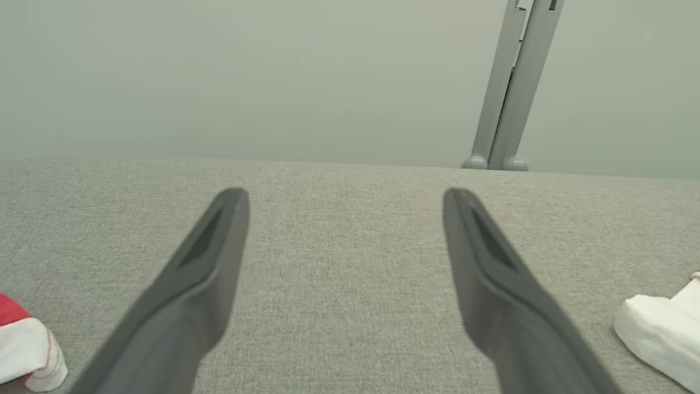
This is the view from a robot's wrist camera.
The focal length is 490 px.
The camera's distance to the point at (145,366) comes out to 7 cm.
For the point at (575,97) versus the point at (32,57), closer to the camera is the point at (32,57).
In the depth comparison of the point at (489,136) and the point at (609,219), the closer one is the point at (609,219).
The photo places the point at (426,109) at a depth of 73 cm.
The estimated depth of the point at (168,89) from the camera is 67 cm.
The real-world distance between the point at (489,136) and the point at (426,109) is approximately 12 cm.
